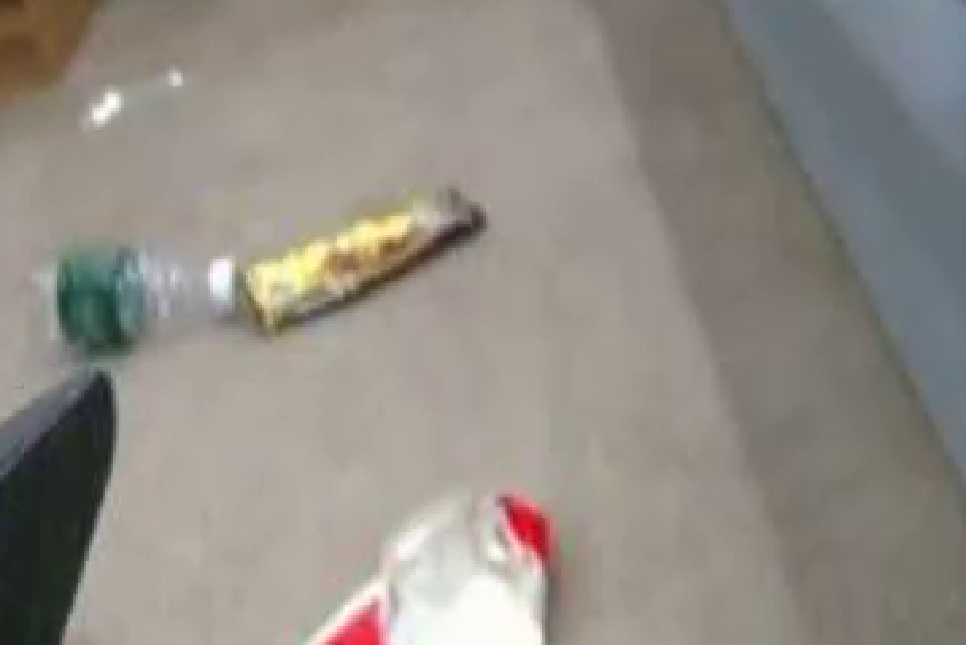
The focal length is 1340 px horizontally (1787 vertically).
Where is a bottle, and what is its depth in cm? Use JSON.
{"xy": [125, 295], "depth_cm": 110.3}
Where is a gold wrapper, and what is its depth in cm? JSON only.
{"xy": [314, 282], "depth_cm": 110.3}
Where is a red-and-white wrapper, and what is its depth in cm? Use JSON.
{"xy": [438, 632], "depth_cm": 73.1}
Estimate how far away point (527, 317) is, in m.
1.032
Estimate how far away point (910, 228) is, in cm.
72.7
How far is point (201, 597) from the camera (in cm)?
84.3
